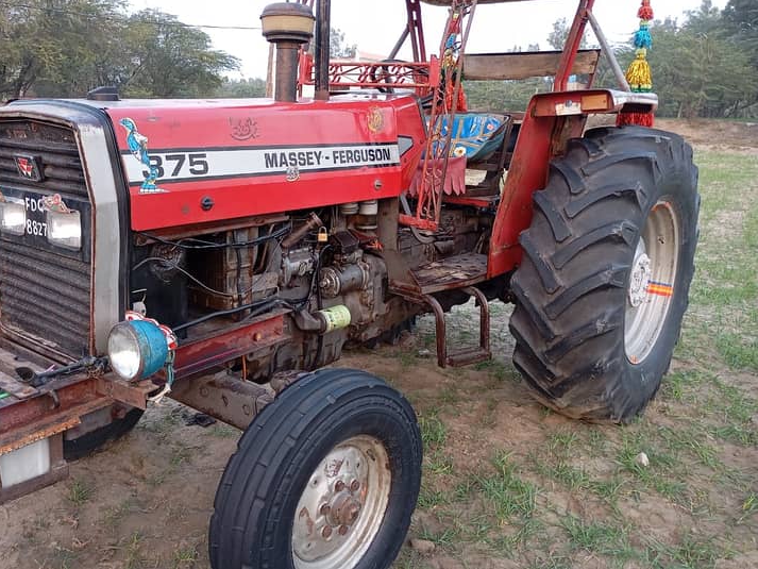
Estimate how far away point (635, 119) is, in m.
4.332
